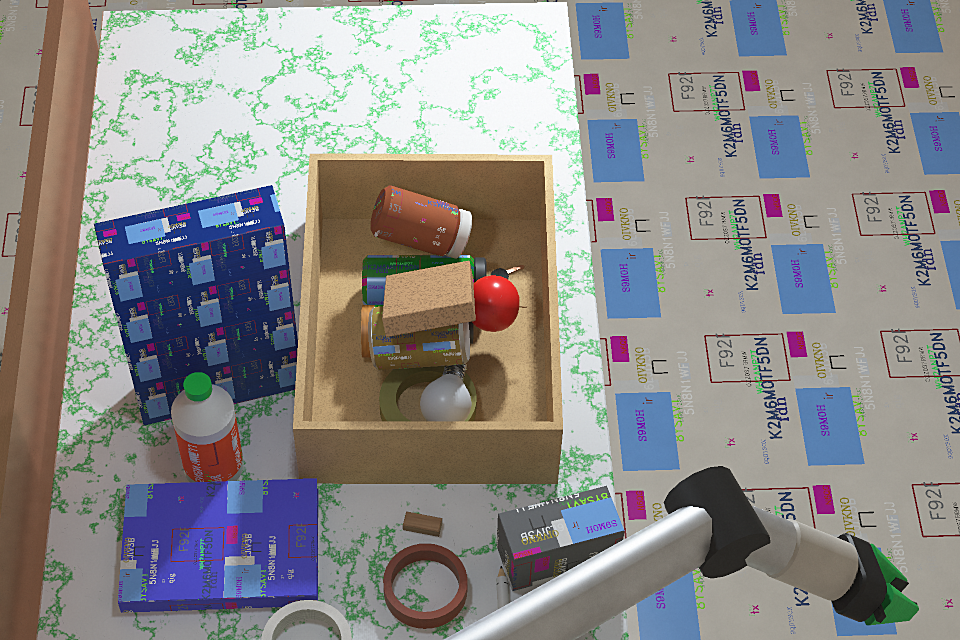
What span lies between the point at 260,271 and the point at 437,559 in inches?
15.03

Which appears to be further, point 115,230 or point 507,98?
point 507,98

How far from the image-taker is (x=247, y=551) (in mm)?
2043

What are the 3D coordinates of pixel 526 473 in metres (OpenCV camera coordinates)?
(0.054, 0.177, 2.108)

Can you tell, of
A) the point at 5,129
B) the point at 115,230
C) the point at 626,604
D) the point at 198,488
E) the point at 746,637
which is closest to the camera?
the point at 626,604

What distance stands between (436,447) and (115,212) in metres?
0.583

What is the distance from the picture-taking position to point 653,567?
1575 millimetres

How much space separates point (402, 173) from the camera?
2273mm

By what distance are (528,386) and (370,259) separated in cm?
24.7

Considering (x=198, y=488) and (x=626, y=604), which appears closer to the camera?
(x=626, y=604)

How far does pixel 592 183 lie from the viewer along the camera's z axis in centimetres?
349.2

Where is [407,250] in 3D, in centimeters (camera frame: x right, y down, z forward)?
(-9.2, -8.8, 231.9)

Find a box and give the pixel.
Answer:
(203,298)

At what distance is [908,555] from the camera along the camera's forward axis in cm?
304.0

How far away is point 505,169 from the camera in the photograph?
226.8cm

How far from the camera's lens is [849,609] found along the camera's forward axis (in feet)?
5.499

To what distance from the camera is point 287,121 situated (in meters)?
2.445

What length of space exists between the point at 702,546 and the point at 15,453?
82.0 cm
